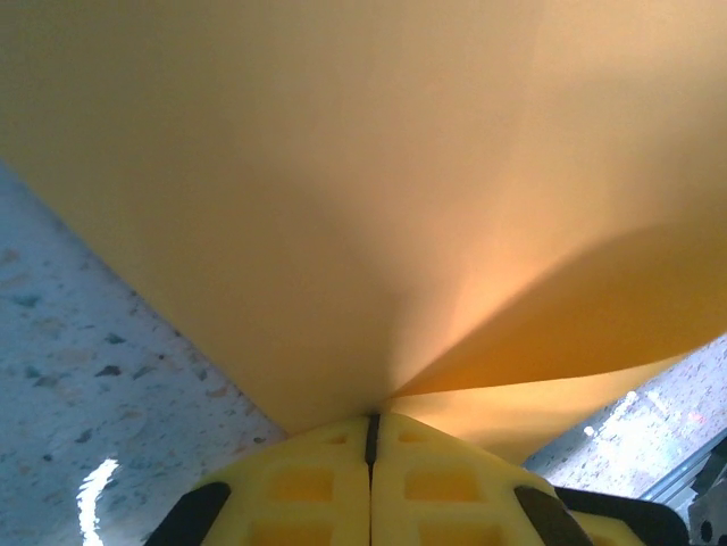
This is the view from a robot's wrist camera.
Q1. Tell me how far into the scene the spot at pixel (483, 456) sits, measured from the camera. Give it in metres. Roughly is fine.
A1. 0.07

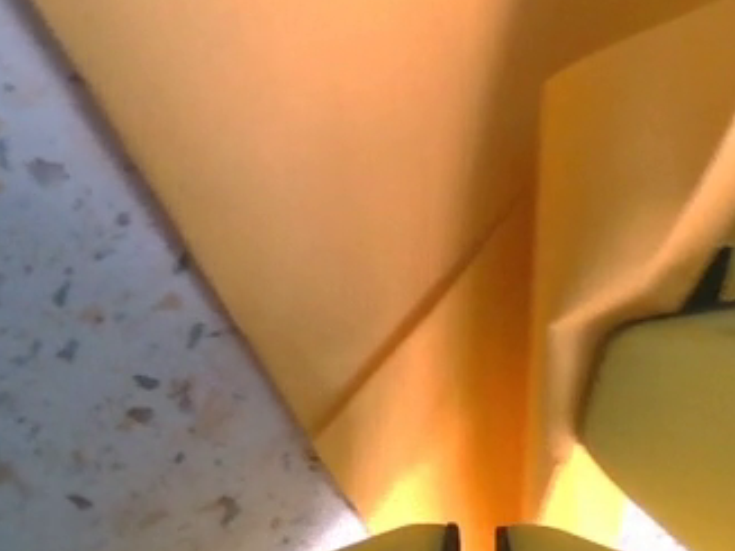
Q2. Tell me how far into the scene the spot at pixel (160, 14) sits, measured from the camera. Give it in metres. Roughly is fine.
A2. 0.07

